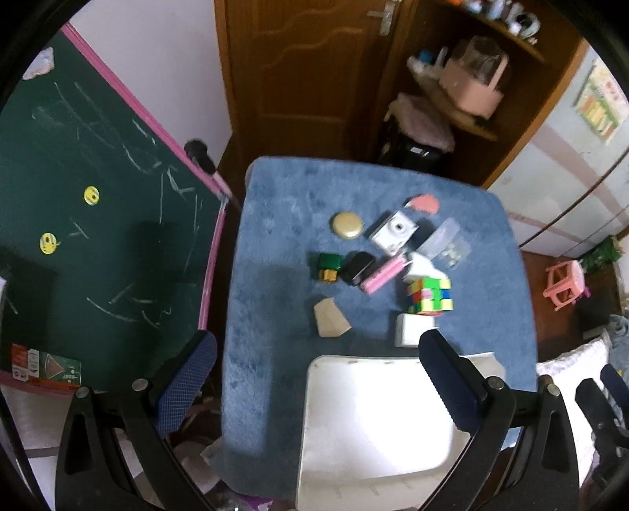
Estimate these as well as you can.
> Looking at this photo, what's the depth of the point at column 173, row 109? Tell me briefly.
The point at column 173, row 109 sits about 0.628 m away.
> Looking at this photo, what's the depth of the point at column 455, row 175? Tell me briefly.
The point at column 455, row 175 sits about 0.944 m away.
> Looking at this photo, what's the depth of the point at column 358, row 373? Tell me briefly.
The point at column 358, row 373 sits about 0.338 m away.
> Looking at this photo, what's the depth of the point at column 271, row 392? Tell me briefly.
The point at column 271, row 392 sits about 0.318 m away.
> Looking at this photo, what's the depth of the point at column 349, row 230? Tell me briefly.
The point at column 349, row 230 sits about 0.416 m away.
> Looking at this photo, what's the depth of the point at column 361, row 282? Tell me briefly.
The point at column 361, row 282 sits about 0.382 m away.
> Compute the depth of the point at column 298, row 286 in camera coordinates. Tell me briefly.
About 0.384 m from the camera.
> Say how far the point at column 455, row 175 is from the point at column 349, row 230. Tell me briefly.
Estimated: 0.869 m.
